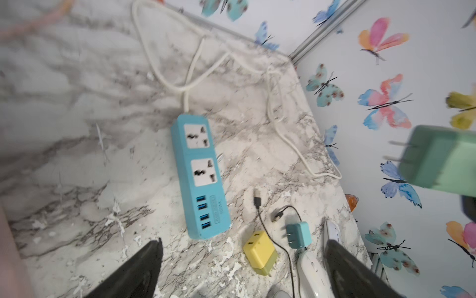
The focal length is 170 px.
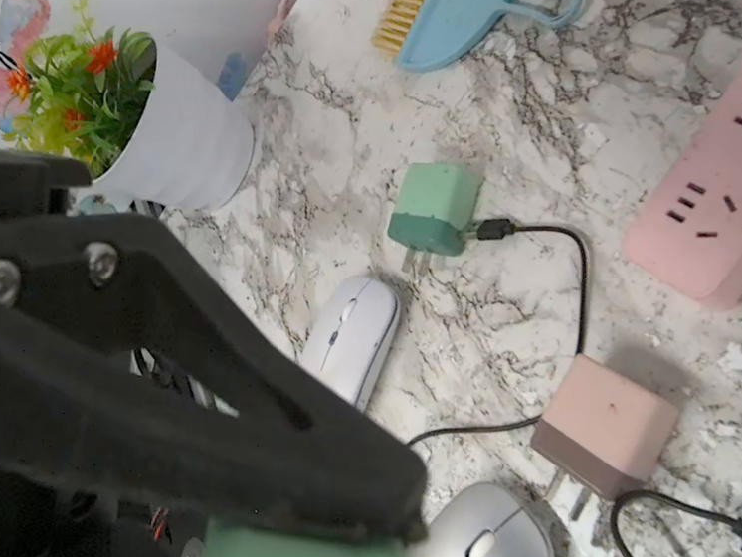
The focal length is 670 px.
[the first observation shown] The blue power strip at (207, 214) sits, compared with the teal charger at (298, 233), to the left in the photo.
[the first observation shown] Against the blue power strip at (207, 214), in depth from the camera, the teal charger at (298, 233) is farther.
